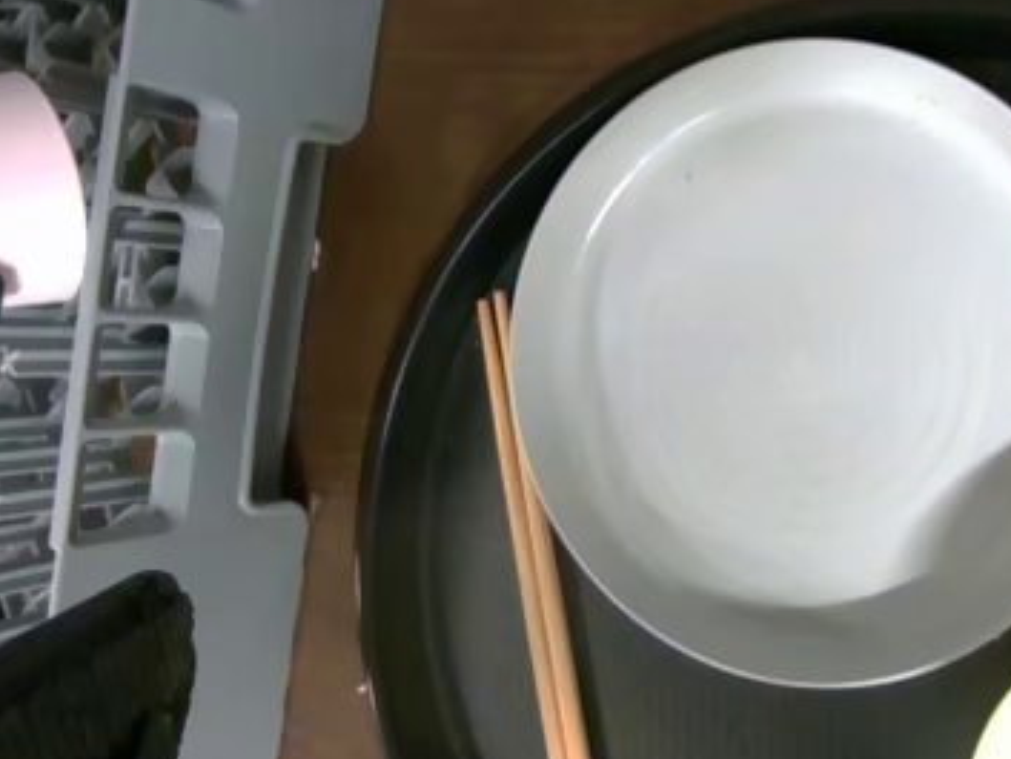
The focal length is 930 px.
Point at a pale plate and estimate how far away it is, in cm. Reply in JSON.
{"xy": [823, 330], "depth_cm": 28.3}
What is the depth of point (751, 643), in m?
0.28
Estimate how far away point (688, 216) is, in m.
0.30
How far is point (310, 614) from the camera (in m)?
0.39
